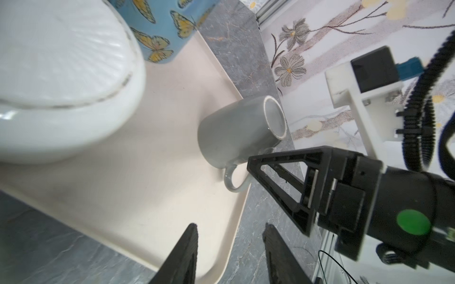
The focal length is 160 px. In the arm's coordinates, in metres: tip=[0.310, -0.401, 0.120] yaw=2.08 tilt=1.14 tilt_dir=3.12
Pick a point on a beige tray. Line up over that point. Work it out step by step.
Beige tray: pixel (128, 192)
Going straight down, the gripper lands at: (154, 225)
Offset right in the picture: about -0.030 m
Offset up in the picture: about 0.026 m
Picture right, in the arm's axes = (cos(yaw), sin(yaw)) = (cos(2.08), sin(2.08)) = (-0.487, 0.873)
Picture up, in the arm's axes = (-sin(yaw), cos(yaw)) = (-0.873, -0.487)
Move = offset right * picture right + offset up * picture up = -0.030 * (-0.487, 0.873) + 0.026 * (-0.873, -0.487) = (-0.008, -0.039) m
New position = tip + move = (0.310, -0.401) + (-0.008, -0.039) = (0.302, -0.440) m
Distance to move = sqrt((-0.008)^2 + (-0.039)^2) = 0.040 m
Lined up to begin with (within 0.02 m)? 0.040 >= 0.02, so no
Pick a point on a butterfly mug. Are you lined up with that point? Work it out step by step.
Butterfly mug: pixel (163, 23)
Going straight down, the gripper lands at: (154, 225)
Offset right in the picture: about -0.052 m (measured parallel to the ground, though from here the point appears right of the landing spot)
Offset up in the picture: about 0.167 m
Picture right, in the arm's axes = (cos(yaw), sin(yaw)) = (cos(2.08), sin(2.08)) = (-0.487, 0.873)
Picture up, in the arm's axes = (-sin(yaw), cos(yaw)) = (-0.873, -0.487)
Move = offset right * picture right + offset up * picture up = -0.052 * (-0.487, 0.873) + 0.167 * (-0.873, -0.487) = (-0.120, -0.127) m
New position = tip + move = (0.310, -0.401) + (-0.120, -0.127) = (0.190, -0.528) m
Distance to move = sqrt((-0.120)^2 + (-0.127)^2) = 0.175 m
Lined up (within 0.02 m)? 0.175 >= 0.02, so no
